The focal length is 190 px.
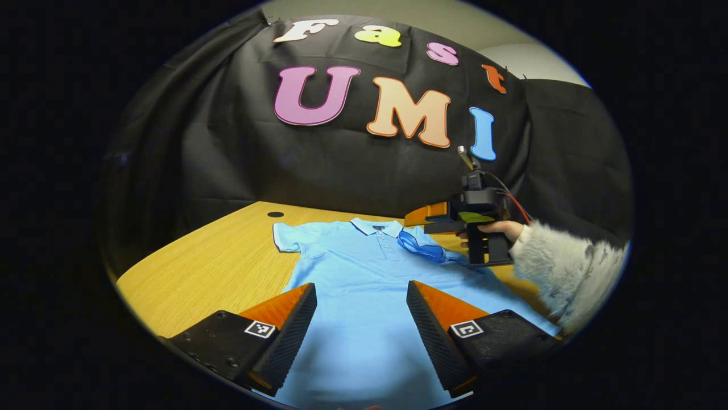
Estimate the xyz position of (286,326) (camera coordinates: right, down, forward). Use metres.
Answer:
(-0.042, 0.072, 0.073)

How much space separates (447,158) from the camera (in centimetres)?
64.7

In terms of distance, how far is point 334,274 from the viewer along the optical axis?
0.932 ft

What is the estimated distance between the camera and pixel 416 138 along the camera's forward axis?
0.616 meters

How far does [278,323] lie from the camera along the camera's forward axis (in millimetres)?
74

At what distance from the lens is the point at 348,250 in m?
0.381

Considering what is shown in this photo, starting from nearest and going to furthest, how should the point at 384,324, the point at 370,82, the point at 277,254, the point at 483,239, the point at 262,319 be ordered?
the point at 262,319 → the point at 384,324 → the point at 483,239 → the point at 277,254 → the point at 370,82

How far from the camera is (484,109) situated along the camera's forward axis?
57.9cm

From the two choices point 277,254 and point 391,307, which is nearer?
point 391,307

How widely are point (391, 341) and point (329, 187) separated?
576 millimetres

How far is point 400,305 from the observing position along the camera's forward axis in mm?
221

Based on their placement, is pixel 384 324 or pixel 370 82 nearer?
pixel 384 324

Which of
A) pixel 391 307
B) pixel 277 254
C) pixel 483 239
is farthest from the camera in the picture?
pixel 277 254

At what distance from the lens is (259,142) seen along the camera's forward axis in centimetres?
55.8

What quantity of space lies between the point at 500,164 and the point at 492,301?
756 mm

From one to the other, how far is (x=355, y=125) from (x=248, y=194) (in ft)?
1.652

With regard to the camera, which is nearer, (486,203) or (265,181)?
(486,203)

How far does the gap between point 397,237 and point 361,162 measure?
324 mm

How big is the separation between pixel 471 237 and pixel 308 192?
55.1 centimetres

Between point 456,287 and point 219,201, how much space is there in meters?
0.847

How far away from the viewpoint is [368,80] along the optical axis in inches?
20.76

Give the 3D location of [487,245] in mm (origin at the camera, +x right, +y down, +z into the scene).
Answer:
(213, 71, 256)

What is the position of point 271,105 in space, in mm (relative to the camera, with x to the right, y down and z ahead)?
(-351, -447, 516)
